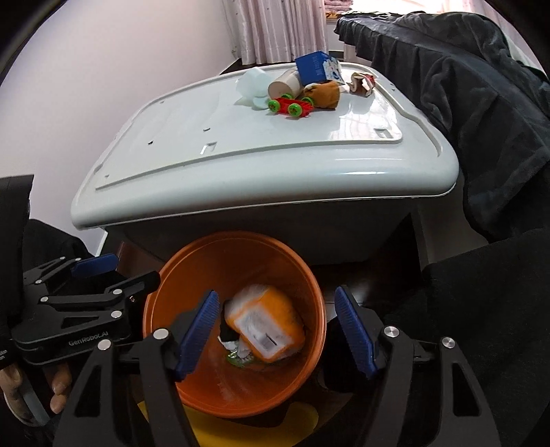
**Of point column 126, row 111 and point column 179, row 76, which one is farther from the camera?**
Point column 179, row 76.

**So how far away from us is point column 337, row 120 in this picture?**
9.8 inches.

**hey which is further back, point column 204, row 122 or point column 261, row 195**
Point column 204, row 122.

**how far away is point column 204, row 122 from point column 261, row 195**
8.3 inches.

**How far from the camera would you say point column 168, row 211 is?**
8.6 inches.

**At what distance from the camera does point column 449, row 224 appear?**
11.5 inches.

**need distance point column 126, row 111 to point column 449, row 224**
43.3 inches.

